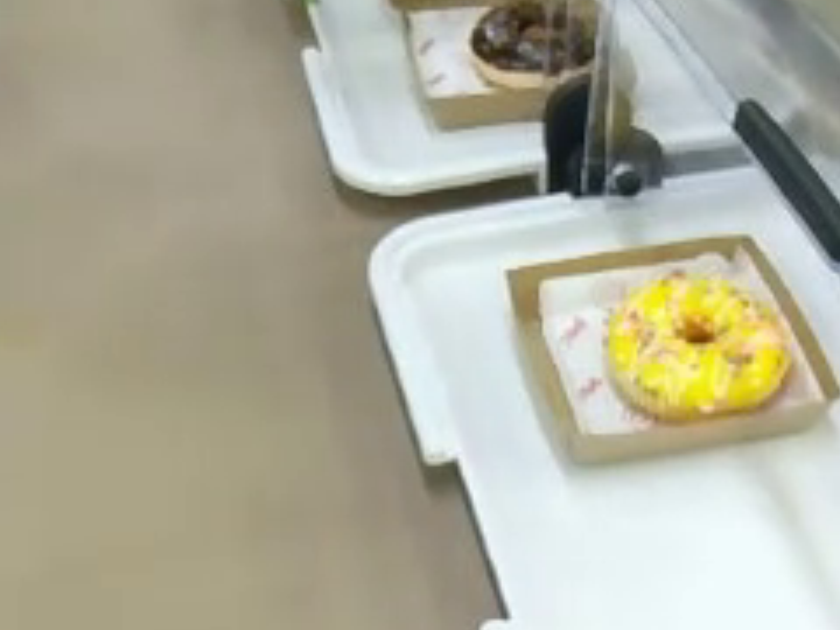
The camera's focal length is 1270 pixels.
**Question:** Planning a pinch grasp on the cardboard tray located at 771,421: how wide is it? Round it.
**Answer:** 0.15 metres

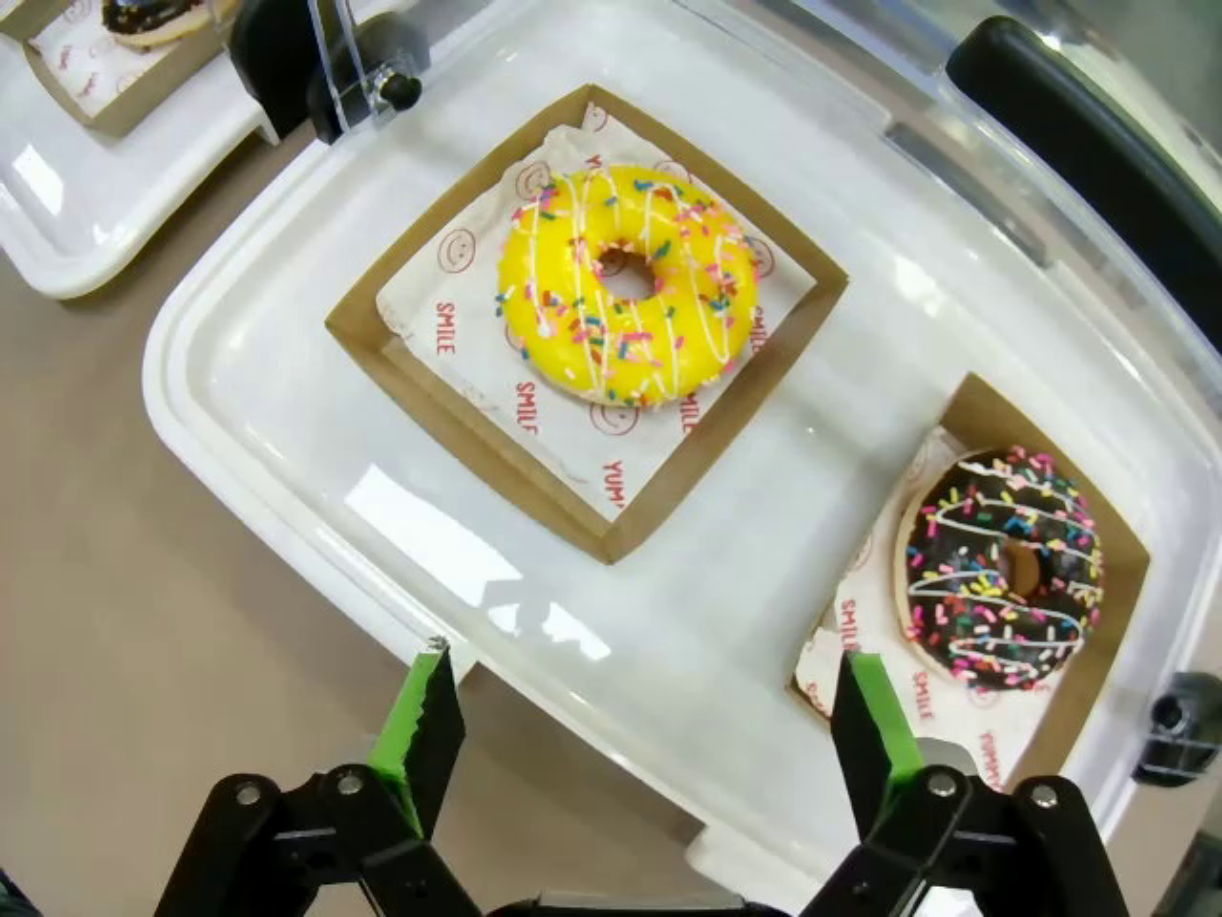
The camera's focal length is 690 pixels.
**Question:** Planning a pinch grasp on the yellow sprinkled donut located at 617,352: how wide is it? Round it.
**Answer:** 0.09 metres

